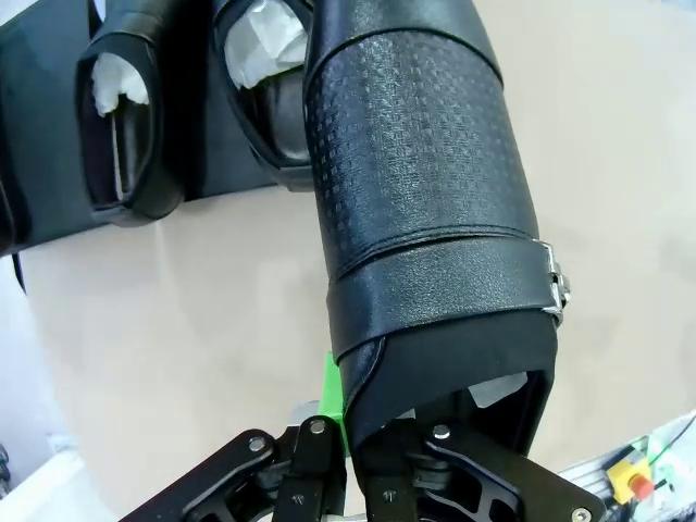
**Question:** How far away from the viewer does the shoe @ (419, 208) sit? (Unit: centimetres)
**Answer:** 10.1 cm.

**Question:** How far away does the spot at pixel (272, 218) sit from the point where this was shot? (Unit: centimetres)
**Answer:** 38.1 cm.

**Question:** Check if the spot at pixel (251, 290) is closer to camera than the spot at pixel (645, 457). Write 1 for yes and 0 for no.
**Answer:** 1

**Question:** is the spot at pixel (498, 23) closer than 20 cm to the camera
Write 1 for yes and 0 for no.
**Answer:** 0

**Question:** Taking depth into account, what's the distance between the spot at pixel (272, 218) and the shoe @ (419, 208)? (Unit: centimetres)
**Answer:** 29.8 cm.

**Question:** Distance of the spot at pixel (625, 201) from the lens? (Unit: centimetres)
**Answer:** 37.2 cm.

